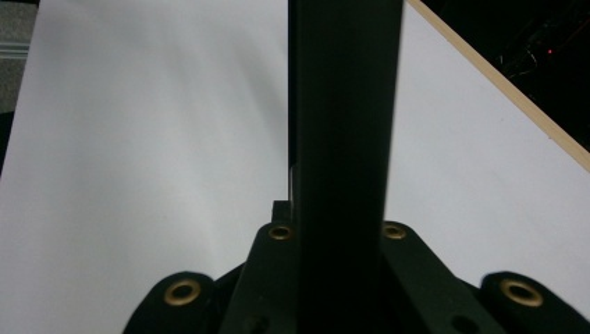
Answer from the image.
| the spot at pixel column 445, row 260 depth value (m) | 0.207 |
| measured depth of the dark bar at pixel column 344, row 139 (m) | 0.042 |
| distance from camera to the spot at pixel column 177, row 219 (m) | 0.176 |
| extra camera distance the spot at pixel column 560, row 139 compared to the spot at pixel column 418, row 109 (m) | 0.084 |
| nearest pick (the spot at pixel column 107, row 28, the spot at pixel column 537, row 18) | spot at pixel column 107, row 28 |
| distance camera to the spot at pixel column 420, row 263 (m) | 0.061 |
